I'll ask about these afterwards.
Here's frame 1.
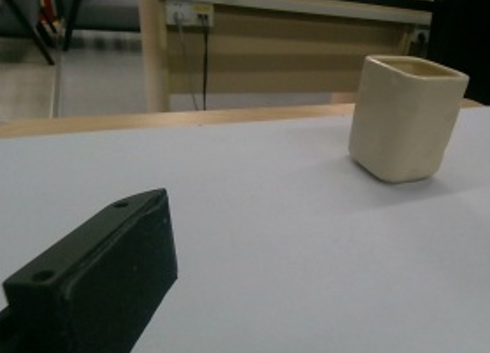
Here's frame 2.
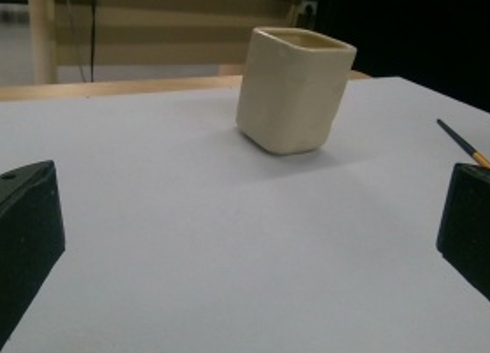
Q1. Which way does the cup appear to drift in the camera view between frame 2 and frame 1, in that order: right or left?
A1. right

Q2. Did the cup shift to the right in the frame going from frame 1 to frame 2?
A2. no

